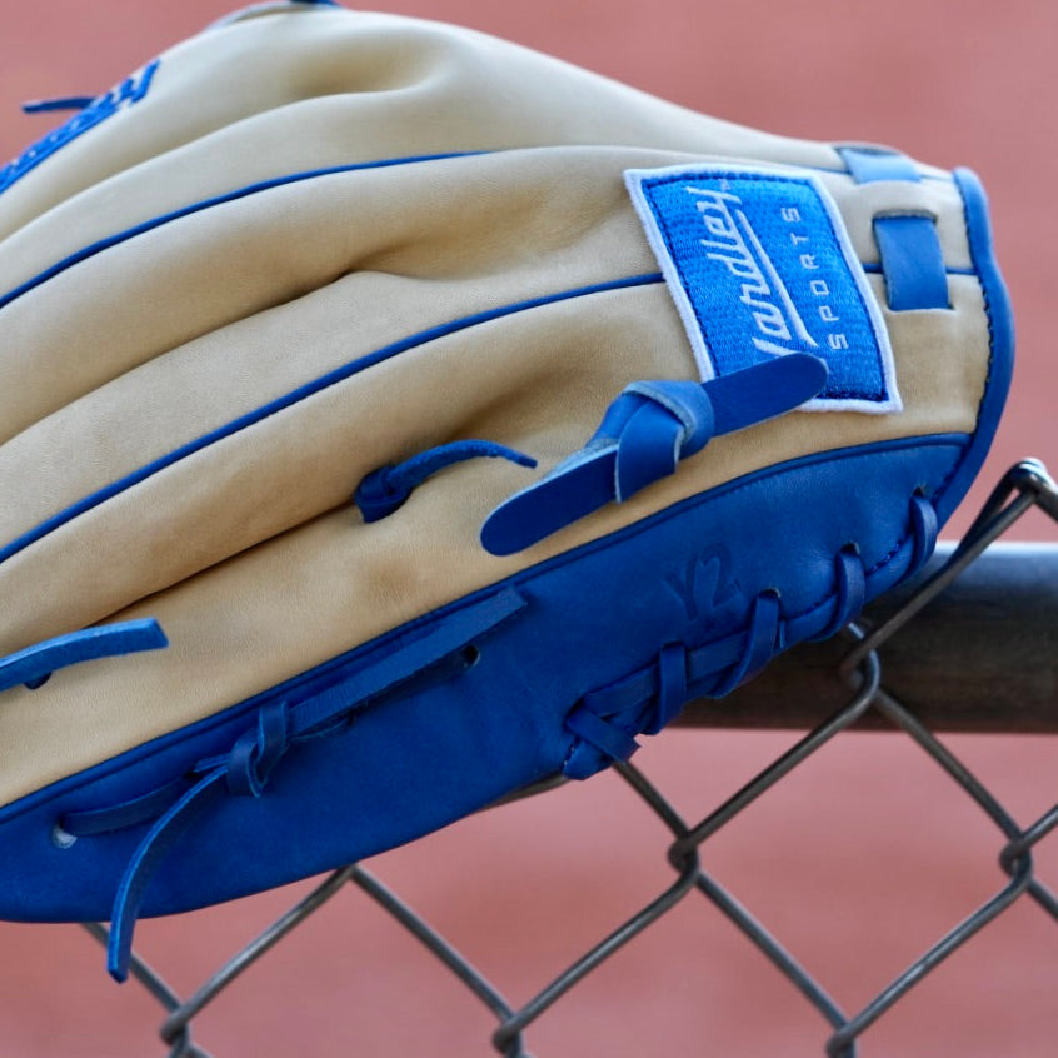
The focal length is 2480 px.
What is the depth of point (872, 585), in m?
0.54
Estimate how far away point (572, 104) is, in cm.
58.4
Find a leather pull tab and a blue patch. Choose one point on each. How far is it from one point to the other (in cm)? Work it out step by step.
Leather pull tab: pixel (650, 444), depth ≈ 50.3 cm
Blue patch: pixel (767, 278), depth ≈ 54.9 cm
Offset across the image ≈ 4.7 cm
Depth offset = 54.9 − 50.3 = 4.6 cm
Total distance = √(offset across the image² + depth offset²) = √(4.7² + 4.6²) = 6.6 cm
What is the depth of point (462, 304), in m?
0.54
